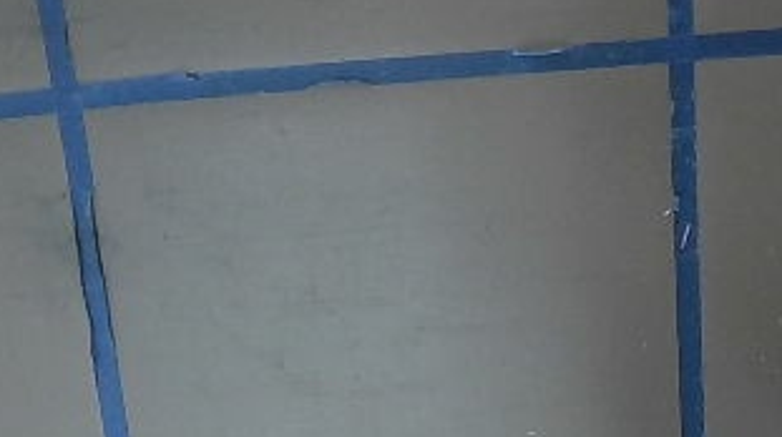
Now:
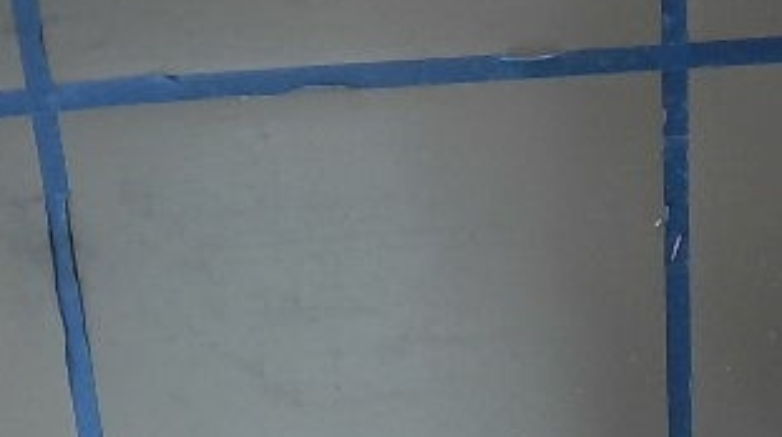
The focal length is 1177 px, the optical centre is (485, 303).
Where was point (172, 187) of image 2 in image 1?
[193, 182]
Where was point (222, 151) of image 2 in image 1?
[242, 147]
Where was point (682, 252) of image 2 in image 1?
[692, 241]
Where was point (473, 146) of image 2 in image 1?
[486, 139]
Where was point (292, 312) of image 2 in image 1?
[311, 304]
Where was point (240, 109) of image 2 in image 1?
[259, 105]
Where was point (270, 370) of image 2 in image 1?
[290, 361]
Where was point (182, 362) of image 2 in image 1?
[204, 354]
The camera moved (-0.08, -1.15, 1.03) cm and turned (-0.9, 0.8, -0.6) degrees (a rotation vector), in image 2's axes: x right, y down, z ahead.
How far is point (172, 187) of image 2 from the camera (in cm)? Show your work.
In image 1: (193, 182)
Lens distortion: small
Corrected for the turn = (193, 182) rotated by (0.9, -0.8, 0.6) degrees = (176, 160)
Shift in y = 160 − 187 = -27 px
Pixels from centre = 160 − 303 = -143 px
Depth = (focal length × move down − pixels from centre × move ahead) / shift = (1177 × (-1.15) − (-143) × 1.03) / (-27) = (-1353.55 − (-147.29)) / (-27) = -1206.26 / (-27) = 44.7 cm
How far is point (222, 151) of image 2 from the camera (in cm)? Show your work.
In image 1: (242, 147)
Lens distortion: small
Corrected for the turn = (242, 147) rotated by (0.9, -0.8, 0.6) degrees = (226, 125)
Shift in y = 125 − 151 = -26 px
Pixels from centre = 125 − 303 = -178 px
Depth = (focal length × move down − pixels from centre × move ahead) / shift = (1177 × (-1.15) − (-178) × 1.03) / (-26) = (-1353.55 − (-183.34)) / (-26) = -1170.21 / (-26) = 45.0 cm
